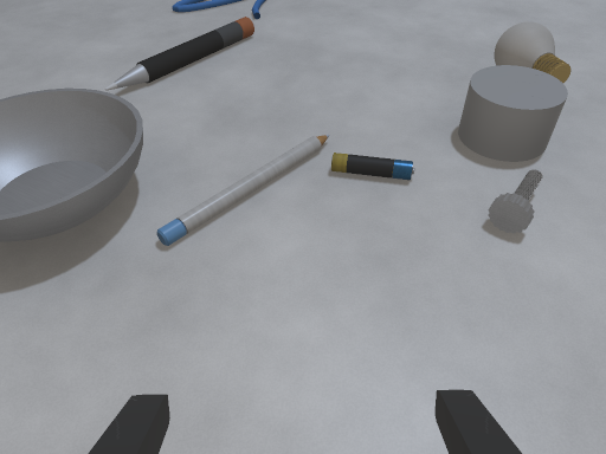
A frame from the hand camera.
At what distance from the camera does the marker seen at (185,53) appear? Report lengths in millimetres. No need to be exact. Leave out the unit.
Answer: 354
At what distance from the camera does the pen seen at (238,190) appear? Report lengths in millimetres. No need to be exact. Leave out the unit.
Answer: 242
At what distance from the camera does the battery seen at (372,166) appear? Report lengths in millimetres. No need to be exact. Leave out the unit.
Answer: 253
